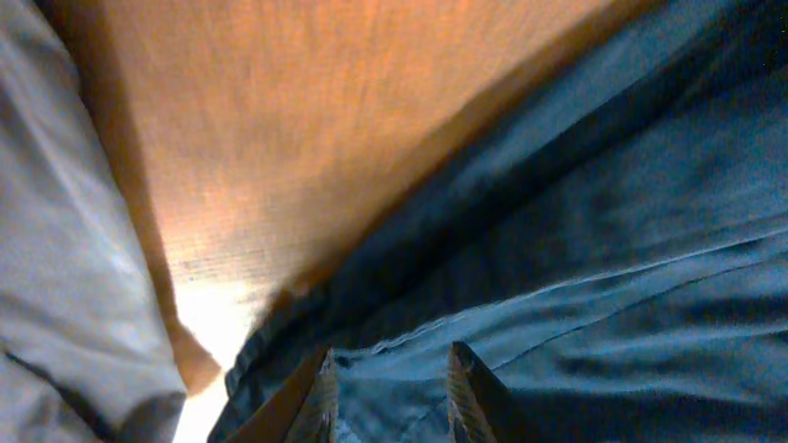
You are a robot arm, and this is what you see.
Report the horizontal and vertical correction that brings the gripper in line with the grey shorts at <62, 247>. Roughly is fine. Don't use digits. Left eleven centimetres, up one centimetre
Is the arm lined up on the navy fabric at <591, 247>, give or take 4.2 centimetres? No
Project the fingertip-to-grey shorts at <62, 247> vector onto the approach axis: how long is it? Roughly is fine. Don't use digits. Five centimetres
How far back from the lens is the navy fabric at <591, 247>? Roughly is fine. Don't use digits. Fourteen centimetres
